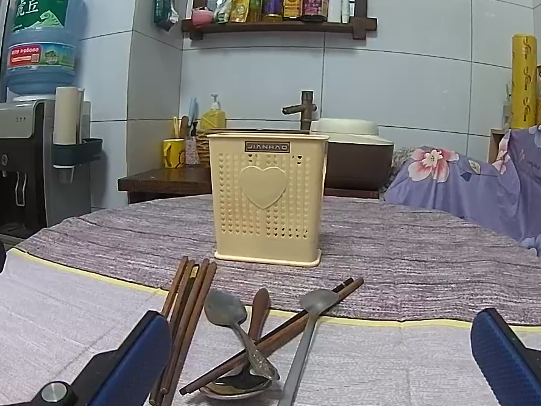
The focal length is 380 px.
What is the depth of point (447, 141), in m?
1.41
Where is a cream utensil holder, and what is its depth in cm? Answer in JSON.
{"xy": [266, 177], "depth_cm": 42.3}
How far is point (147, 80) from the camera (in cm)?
114.6
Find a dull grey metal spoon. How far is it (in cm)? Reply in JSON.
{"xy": [317, 300], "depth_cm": 33.2}
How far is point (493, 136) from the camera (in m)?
1.36
